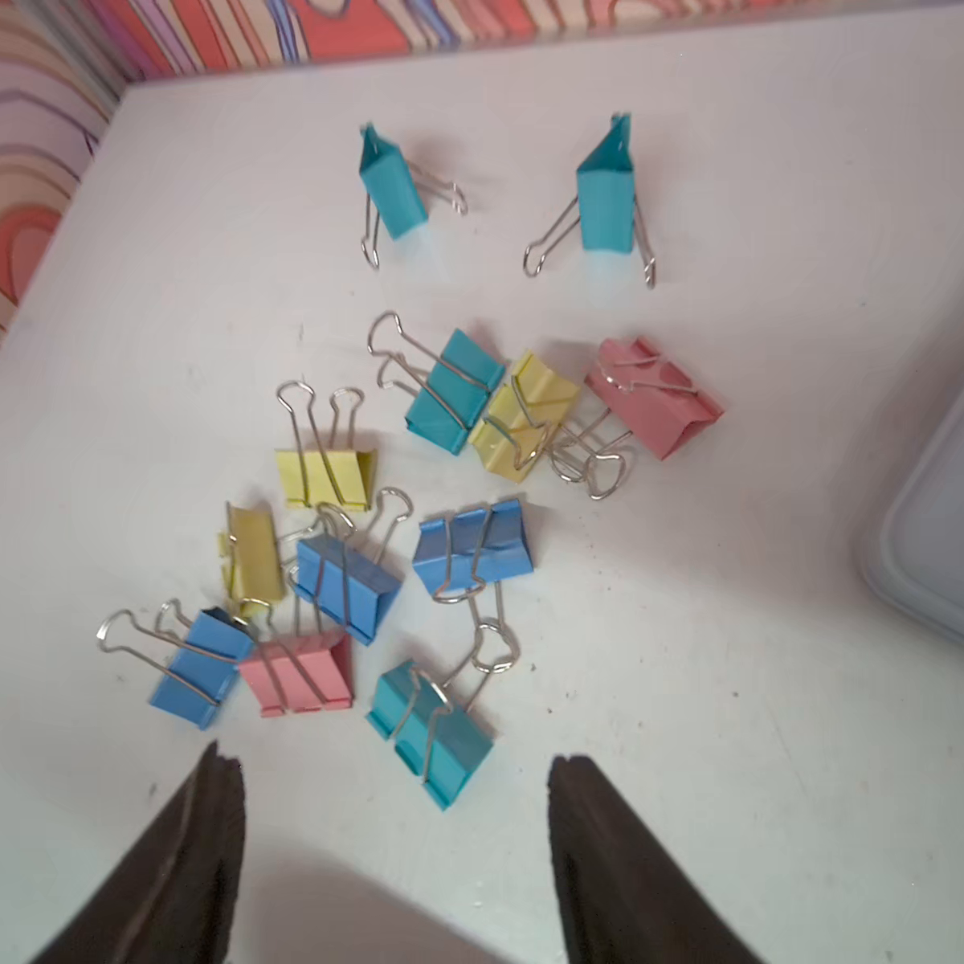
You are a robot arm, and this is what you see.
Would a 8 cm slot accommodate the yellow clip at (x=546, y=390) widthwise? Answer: Yes.
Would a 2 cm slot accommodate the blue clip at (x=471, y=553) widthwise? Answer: No.
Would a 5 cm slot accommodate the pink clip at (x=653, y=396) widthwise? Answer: Yes.
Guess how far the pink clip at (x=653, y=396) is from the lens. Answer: About 23.5 cm.
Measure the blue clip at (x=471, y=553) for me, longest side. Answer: About 5.2 cm.
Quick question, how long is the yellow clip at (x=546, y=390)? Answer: About 5.2 cm.
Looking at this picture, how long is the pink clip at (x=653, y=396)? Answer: About 5.4 cm.
